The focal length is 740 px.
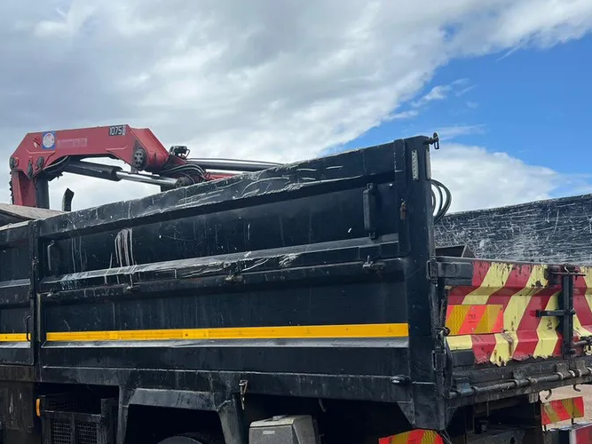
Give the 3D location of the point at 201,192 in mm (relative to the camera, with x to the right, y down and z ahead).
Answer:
(-549, -170, 4251)

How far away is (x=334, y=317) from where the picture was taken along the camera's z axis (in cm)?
358

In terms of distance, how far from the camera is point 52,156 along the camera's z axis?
8.16 m

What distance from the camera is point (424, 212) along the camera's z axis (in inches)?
129

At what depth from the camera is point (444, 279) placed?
3252mm

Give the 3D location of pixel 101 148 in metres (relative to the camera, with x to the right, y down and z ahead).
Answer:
(-2.12, -0.80, 7.97)

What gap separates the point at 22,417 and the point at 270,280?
279 centimetres

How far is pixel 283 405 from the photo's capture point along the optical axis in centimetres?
386

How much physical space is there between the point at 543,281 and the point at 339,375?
4.29 feet

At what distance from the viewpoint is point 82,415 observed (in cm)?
493

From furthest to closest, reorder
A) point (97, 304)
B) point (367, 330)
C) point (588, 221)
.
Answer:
point (588, 221) > point (97, 304) > point (367, 330)

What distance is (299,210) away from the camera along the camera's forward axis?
12.5 feet

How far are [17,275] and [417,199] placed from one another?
3.49 m

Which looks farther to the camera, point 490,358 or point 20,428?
point 20,428

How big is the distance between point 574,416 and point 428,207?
247 cm

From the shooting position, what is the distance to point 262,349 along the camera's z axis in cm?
380

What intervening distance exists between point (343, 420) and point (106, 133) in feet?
16.9

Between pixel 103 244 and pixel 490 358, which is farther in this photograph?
pixel 103 244

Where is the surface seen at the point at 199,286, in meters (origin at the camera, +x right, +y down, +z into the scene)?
(-0.55, 0.36, 4.13)

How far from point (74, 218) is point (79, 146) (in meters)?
3.30

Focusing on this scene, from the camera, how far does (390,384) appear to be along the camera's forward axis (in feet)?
10.8

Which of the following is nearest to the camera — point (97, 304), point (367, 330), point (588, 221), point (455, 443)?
point (367, 330)

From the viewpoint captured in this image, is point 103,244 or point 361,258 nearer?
point 361,258
